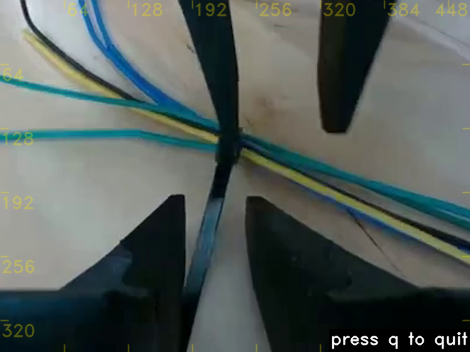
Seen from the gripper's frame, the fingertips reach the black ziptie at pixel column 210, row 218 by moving 0.0 inches to the left, 0.3 inches down and 0.3 inches forward.
